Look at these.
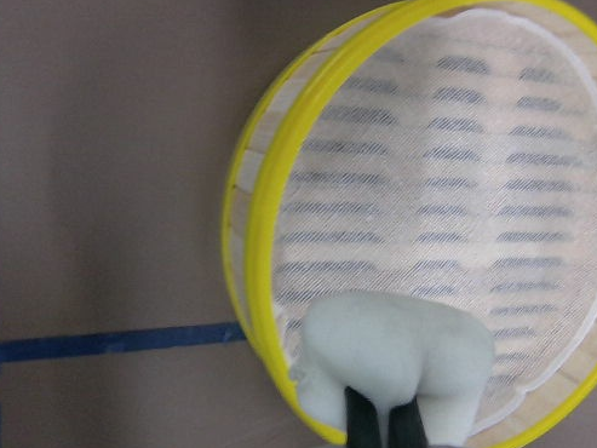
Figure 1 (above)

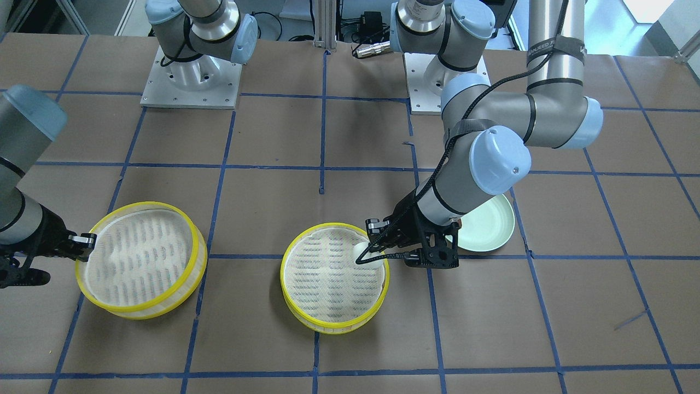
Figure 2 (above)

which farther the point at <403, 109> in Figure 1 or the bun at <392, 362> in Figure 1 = point at <403, 109> in Figure 1
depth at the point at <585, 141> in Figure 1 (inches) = 11.4
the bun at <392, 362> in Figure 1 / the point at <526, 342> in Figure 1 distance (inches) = 7.7
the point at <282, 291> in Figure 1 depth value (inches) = 10.3
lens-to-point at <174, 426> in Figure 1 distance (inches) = 11.2
